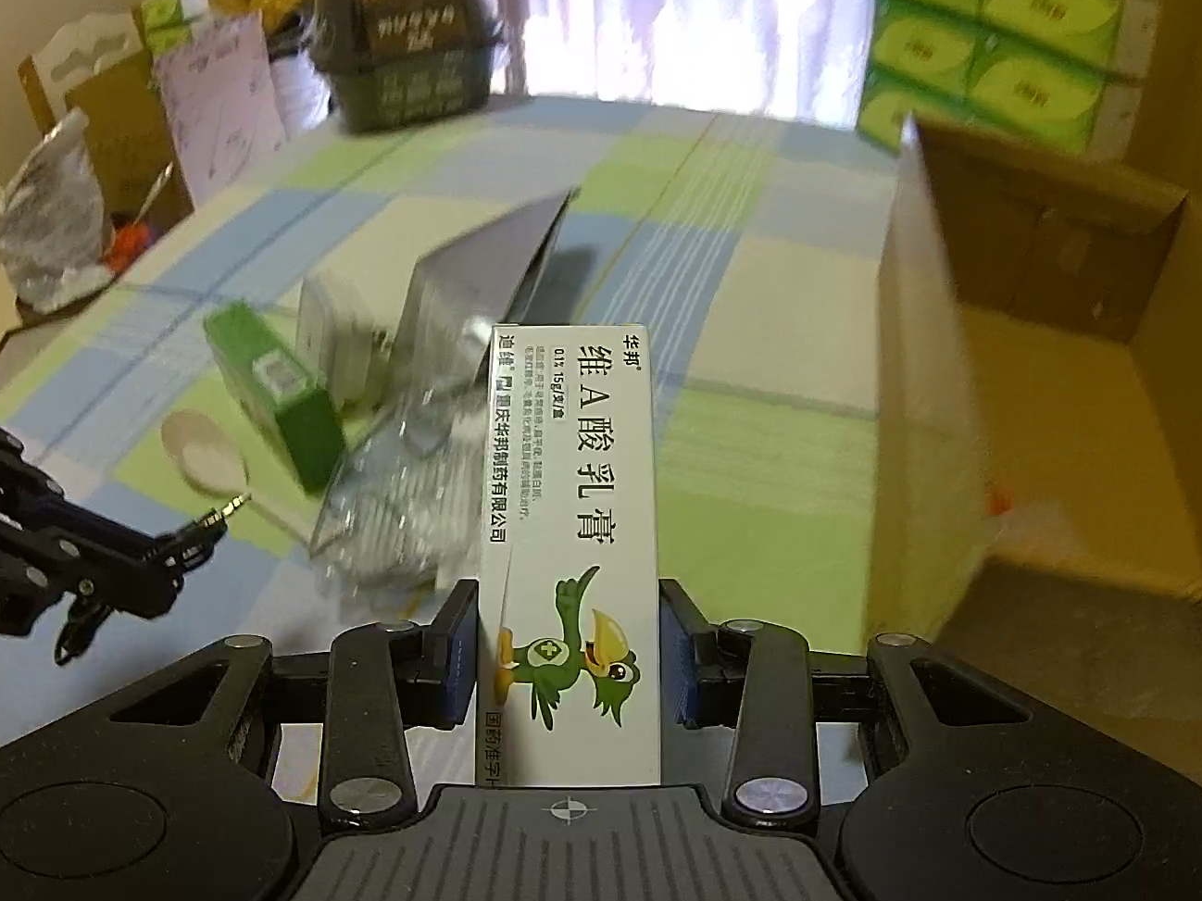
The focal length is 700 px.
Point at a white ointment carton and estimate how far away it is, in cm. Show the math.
Location: (575, 494)
Endpoints: (482, 556), (657, 556)
Span in the image = 657 - 482 = 175 px
Physical span: about 3.4 cm
Depth = focal length * physical span / span in the image = 700 * 3.4 / 175 = 13.6 cm
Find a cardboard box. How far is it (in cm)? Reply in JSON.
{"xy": [1061, 382], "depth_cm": 36.4}
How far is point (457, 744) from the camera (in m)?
0.222
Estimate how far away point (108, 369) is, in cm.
42.3
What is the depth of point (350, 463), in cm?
31.5
